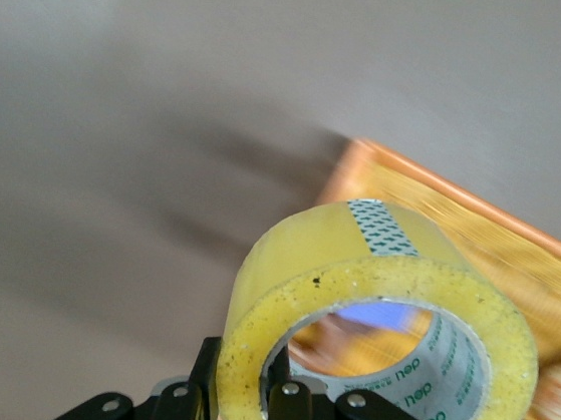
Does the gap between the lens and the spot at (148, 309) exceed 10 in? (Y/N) Y.
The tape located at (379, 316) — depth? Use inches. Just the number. 12.4
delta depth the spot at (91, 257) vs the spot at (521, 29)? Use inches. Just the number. 2.4
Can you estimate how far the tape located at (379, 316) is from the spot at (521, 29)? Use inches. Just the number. 10.3
